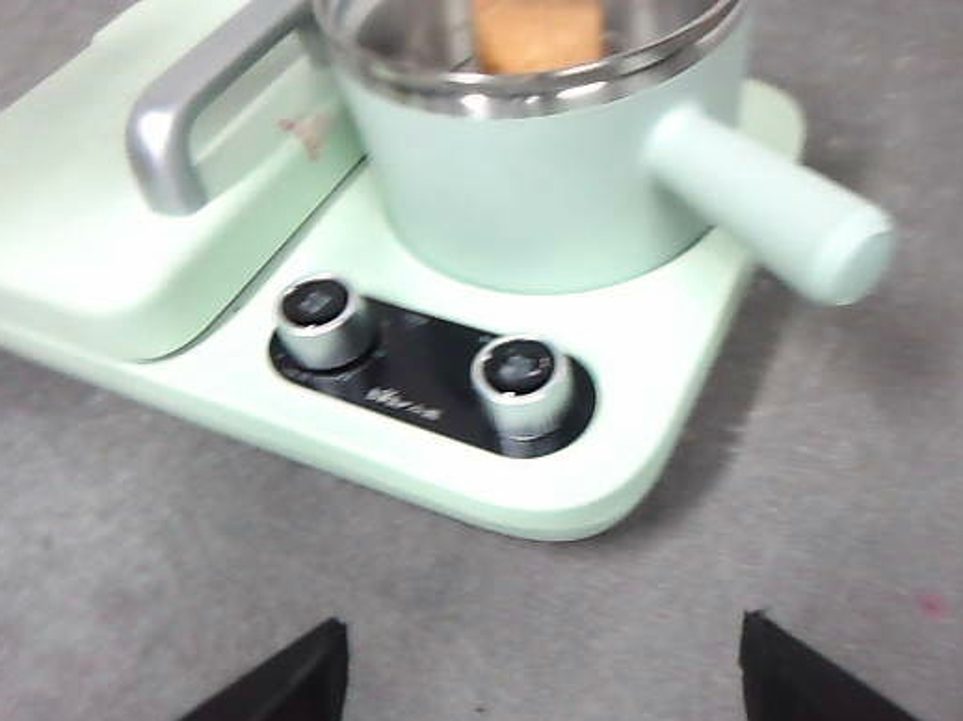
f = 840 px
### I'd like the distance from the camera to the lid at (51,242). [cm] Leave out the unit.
33.3

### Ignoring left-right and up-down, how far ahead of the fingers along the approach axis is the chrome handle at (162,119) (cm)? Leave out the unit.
23.0

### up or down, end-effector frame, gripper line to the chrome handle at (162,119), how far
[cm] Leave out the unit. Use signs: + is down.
-7.1

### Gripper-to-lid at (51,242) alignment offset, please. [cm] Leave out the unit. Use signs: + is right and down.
-19.3, -2.6

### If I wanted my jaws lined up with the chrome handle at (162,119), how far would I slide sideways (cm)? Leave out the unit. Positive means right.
-14.0

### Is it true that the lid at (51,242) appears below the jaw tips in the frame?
no

